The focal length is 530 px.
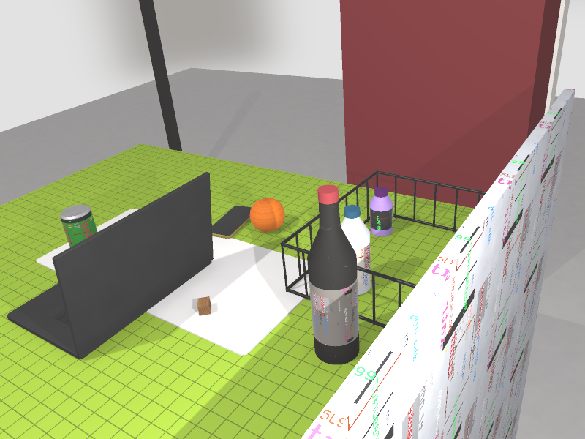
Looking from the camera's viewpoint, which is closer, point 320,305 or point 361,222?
point 320,305

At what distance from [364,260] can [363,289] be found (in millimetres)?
66

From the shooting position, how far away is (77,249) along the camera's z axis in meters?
0.833

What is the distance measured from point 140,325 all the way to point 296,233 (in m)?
0.345

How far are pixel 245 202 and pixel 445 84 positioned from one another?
0.968 metres

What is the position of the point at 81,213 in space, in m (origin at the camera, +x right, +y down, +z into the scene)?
(-0.464, -0.014, 1.168)

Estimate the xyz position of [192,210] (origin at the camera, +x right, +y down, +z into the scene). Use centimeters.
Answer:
(-19.7, -1.8, 104.7)

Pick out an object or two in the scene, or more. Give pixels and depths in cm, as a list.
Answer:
- laptop (123, 271): 93.9 cm
- block (204, 306): 100.2 cm
- bottle (381, 212): 118.3 cm

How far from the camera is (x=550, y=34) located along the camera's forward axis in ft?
5.999

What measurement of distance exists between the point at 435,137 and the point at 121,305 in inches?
57.95

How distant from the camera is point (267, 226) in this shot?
124.2 cm

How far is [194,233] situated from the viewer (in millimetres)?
1078

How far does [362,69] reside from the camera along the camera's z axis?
2.107 meters

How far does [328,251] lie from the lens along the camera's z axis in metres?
0.781

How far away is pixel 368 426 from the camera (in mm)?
446

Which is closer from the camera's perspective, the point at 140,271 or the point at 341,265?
the point at 341,265

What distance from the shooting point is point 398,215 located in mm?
1274

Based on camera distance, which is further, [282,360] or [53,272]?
[53,272]
